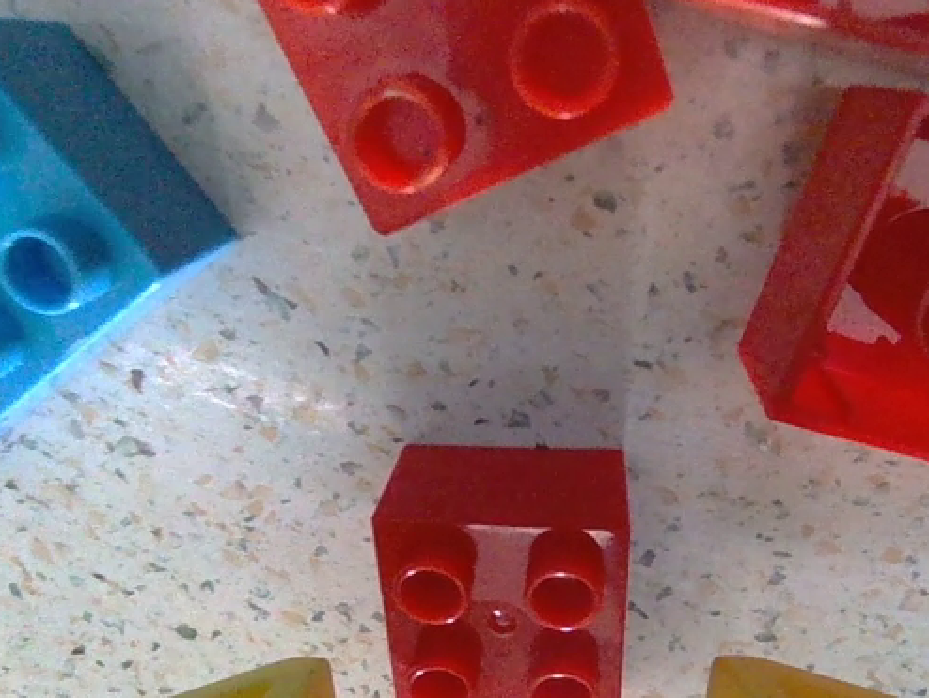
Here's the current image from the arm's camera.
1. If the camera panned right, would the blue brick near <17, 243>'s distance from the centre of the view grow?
Yes
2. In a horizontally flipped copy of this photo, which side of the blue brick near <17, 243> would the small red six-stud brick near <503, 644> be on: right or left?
Left
